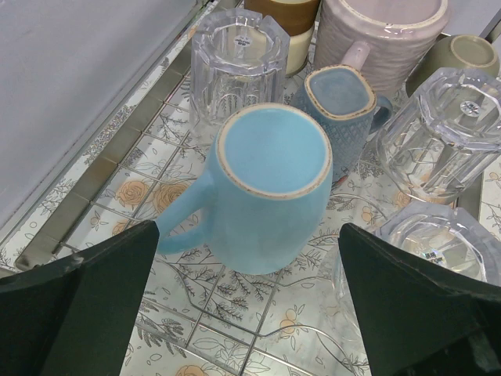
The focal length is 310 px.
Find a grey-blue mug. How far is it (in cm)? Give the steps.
Pixel: (337, 95)
Opposite edges: (296, 94), (364, 143)
Size in the image = √((364 − 296)² + (143 − 94)²) = 84 px
Real size ≈ 5.6 cm
Distance from the camera = focal length × real size / size in the image = 310 × 5.6 / 84 = 20.7 cm
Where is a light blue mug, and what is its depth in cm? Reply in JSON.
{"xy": [261, 191], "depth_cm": 13.8}
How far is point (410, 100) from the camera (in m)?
0.202
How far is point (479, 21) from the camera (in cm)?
38.4
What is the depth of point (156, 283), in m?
0.264
